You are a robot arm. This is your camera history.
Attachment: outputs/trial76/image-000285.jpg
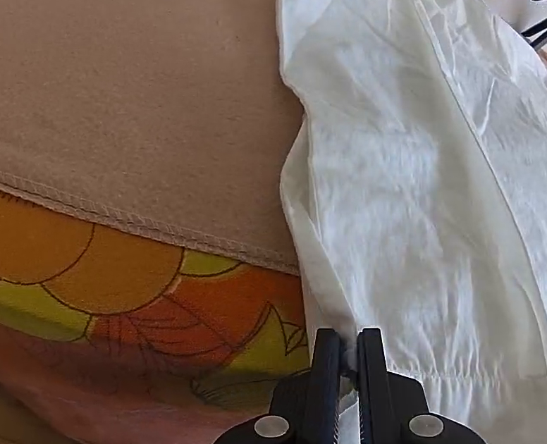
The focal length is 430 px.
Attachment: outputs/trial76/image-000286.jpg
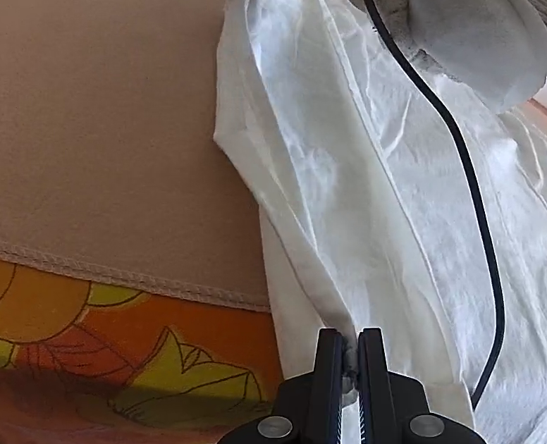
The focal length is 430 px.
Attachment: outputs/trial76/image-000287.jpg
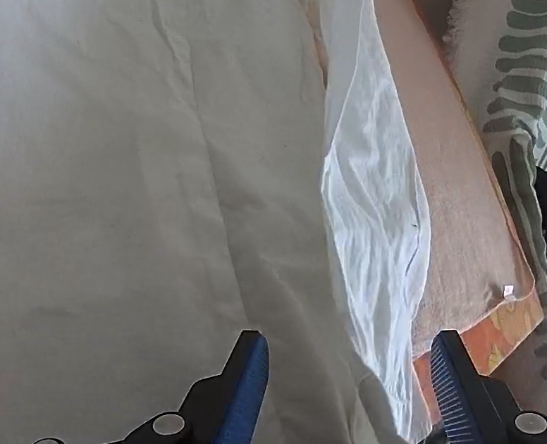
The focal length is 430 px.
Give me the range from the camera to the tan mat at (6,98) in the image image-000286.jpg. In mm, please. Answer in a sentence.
From where the picture was taken, the tan mat at (6,98) in the image image-000286.jpg is about 188 mm away.
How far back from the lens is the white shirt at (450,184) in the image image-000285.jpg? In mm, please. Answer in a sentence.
The camera's distance to the white shirt at (450,184) in the image image-000285.jpg comes out to 194 mm.
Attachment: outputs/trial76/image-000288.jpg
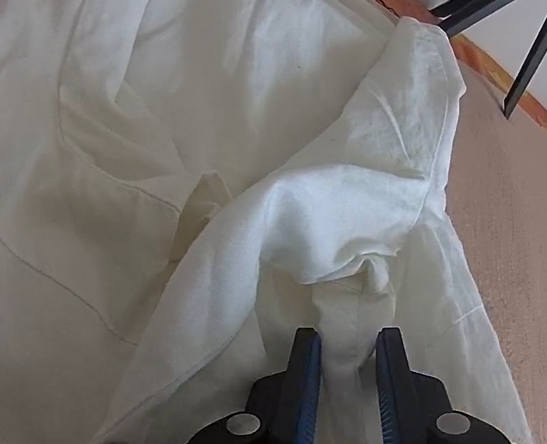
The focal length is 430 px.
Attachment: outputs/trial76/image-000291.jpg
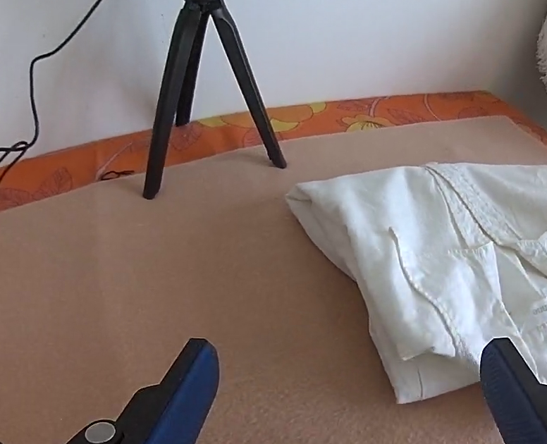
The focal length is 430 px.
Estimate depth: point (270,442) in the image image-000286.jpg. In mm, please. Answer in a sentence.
Point (270,442) in the image image-000286.jpg sits 74 mm from the camera.
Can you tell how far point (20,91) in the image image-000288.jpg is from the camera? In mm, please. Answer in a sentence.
Point (20,91) in the image image-000288.jpg lies at roughly 114 mm from the camera.
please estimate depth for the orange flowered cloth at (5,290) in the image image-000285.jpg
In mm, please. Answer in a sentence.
The range from the camera to the orange flowered cloth at (5,290) in the image image-000285.jpg is 112 mm.
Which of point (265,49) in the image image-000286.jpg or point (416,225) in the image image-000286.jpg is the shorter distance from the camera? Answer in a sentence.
In the depth comparison of point (265,49) in the image image-000286.jpg and point (416,225) in the image image-000286.jpg, the closer one is point (416,225) in the image image-000286.jpg.
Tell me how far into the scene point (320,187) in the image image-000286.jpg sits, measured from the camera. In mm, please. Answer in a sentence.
Relative to the camera, point (320,187) in the image image-000286.jpg sits at a depth of 219 mm.
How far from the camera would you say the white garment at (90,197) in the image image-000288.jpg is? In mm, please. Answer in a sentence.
The camera's distance to the white garment at (90,197) in the image image-000288.jpg comes out to 107 mm.
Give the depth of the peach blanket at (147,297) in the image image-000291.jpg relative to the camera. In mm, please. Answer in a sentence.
The image puts the peach blanket at (147,297) in the image image-000291.jpg at a depth of 280 mm.
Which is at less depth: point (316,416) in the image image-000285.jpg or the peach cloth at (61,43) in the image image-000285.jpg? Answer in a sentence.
Measured from the camera, the closer of point (316,416) in the image image-000285.jpg and the peach cloth at (61,43) in the image image-000285.jpg is point (316,416) in the image image-000285.jpg.
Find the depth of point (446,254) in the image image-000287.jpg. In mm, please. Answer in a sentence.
The estimated depth of point (446,254) in the image image-000287.jpg from the camera is 327 mm.
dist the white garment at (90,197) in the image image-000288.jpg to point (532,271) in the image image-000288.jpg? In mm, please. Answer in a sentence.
In the real scene, the white garment at (90,197) in the image image-000288.jpg and point (532,271) in the image image-000288.jpg are separated by 267 mm, point to point.
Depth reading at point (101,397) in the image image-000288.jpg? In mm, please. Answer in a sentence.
From the lens, point (101,397) in the image image-000288.jpg is about 88 mm away.
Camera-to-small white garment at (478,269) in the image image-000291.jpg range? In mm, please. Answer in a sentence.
The estimated depth of the small white garment at (478,269) in the image image-000291.jpg from the camera is 257 mm.
